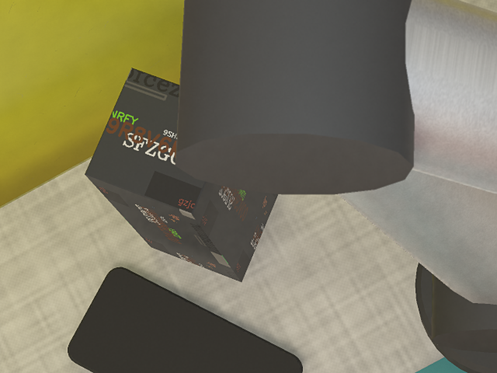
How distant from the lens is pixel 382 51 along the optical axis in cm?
63.5

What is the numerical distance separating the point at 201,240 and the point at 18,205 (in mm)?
207

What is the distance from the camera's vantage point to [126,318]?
3.906 ft

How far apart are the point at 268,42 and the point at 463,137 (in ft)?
0.311

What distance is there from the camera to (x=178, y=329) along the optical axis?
118.3cm

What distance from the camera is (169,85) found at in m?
1.018

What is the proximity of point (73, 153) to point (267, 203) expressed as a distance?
0.653ft

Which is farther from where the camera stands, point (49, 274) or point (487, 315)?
point (49, 274)

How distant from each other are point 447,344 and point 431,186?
0.310m

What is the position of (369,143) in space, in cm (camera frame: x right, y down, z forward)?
(4.4, -1.6, 62.2)

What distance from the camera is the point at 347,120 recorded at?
0.619 meters

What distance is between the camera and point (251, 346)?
1173 mm

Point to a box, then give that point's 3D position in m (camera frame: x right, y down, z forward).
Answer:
(168, 193), at (-0.047, 0.004, 1.001)

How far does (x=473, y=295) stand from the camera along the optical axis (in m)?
0.988

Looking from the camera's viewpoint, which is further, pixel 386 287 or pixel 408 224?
pixel 386 287

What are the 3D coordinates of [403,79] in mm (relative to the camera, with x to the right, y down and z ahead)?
(59, -41, 644)

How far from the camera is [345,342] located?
3.849 feet

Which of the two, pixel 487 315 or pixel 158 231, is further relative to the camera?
pixel 158 231
